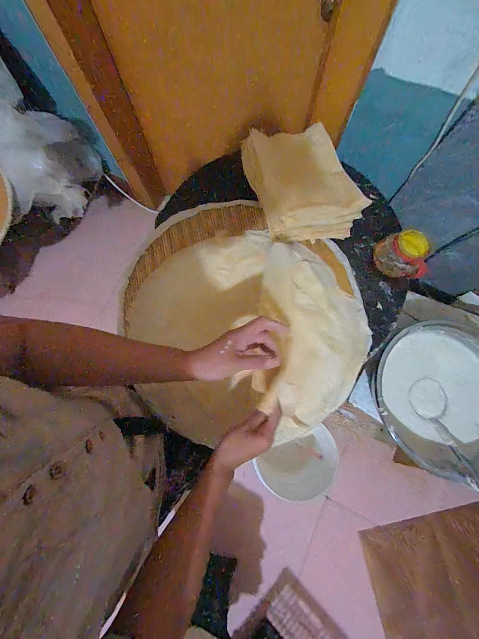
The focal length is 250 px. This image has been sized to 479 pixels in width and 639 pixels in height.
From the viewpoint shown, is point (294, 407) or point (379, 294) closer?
point (294, 407)

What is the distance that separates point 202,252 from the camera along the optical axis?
1.942ft

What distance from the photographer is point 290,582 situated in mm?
1151

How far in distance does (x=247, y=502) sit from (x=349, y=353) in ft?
4.048

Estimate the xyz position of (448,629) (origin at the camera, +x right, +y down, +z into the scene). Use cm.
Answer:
(90.4, 133.9, 106.3)

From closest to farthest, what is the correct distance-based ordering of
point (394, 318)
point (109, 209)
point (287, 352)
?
point (287, 352) → point (109, 209) → point (394, 318)

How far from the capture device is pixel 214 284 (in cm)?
57.9

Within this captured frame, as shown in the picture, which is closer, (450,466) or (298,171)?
(298,171)

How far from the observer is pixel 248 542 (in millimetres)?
1194

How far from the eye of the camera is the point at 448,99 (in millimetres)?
506

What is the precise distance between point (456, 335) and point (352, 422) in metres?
0.731

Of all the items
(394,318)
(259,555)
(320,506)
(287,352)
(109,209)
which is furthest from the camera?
(320,506)

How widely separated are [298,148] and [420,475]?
1474 millimetres

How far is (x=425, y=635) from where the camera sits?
43.31 inches

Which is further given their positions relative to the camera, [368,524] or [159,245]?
[368,524]

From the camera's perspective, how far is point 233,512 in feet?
4.309

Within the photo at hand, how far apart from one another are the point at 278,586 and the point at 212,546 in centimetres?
34.4

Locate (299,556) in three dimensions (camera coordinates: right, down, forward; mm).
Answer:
(285, 1128, 1173)

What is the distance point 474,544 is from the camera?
1.173 meters

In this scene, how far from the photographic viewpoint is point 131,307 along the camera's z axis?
0.565 metres

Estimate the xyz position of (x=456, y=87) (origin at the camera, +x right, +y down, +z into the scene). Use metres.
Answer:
(0.429, -0.457, 0.486)

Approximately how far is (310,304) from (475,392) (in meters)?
0.556

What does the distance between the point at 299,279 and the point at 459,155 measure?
0.484 metres
